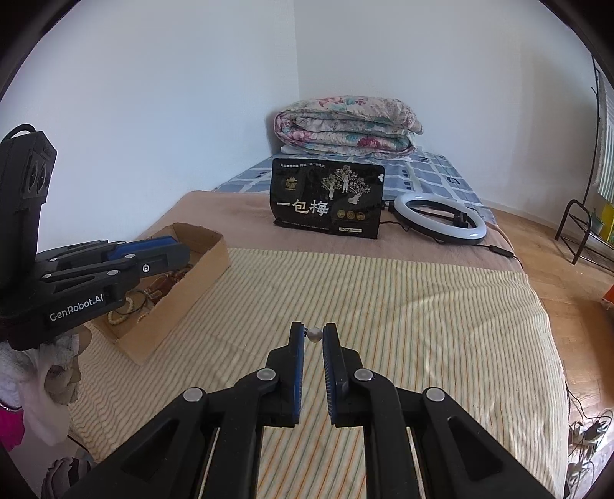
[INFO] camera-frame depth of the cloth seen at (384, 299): 339 millimeters.
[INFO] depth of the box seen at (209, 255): 353 millimeters.
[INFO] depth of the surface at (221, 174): 867 millimeters.
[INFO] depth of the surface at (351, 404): 64 millimeters.
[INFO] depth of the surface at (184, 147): 637 millimeters.
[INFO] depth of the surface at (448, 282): 358 millimeters.
